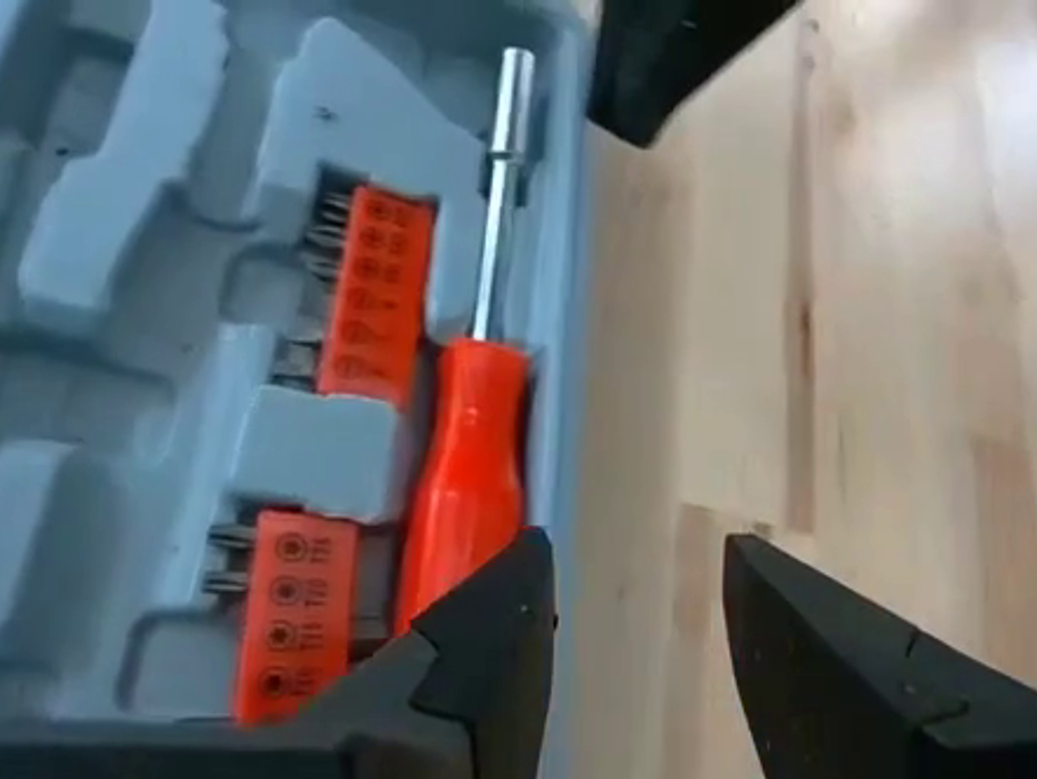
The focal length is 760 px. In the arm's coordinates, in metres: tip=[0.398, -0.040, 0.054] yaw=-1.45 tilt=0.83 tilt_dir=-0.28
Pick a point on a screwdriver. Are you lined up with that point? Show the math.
Screwdriver: at (470, 493)
Spot straight below the gripper: (505, 622)
Error right in the picture ≈ -0.015 m
Error up in the picture ≈ 0.020 m
Picture right, in the arm's axes = (cos(yaw), sin(yaw)) = (cos(-1.45), sin(-1.45)) = (0.121, -0.993)
Picture up, in the arm's axes = (-sin(yaw), cos(yaw)) = (0.993, 0.121)
Move = error right * picture right + error up * picture up = -0.015 * (0.121, -0.993) + 0.020 * (0.993, 0.121) = (0.018, 0.017) m
New position = tip + move = (0.398, -0.040) + (0.018, 0.017) = (0.416, -0.023) m
Distance to move = sqrt(0.018^2 + 0.017^2) = 0.025 m
Lined up (within 0.02 m)? 0.025 >= 0.02, so no
